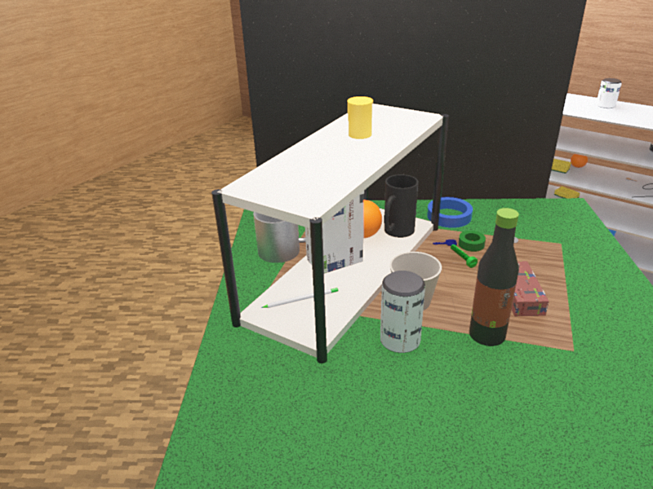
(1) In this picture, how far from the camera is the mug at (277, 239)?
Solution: Approximately 1086 mm
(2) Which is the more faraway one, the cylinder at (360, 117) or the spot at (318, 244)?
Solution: The cylinder at (360, 117)
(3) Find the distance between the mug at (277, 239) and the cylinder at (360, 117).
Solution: Approximately 291 mm
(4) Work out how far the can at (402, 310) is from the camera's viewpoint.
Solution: Approximately 836 mm
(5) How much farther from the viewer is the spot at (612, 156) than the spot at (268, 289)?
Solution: Approximately 1255 mm
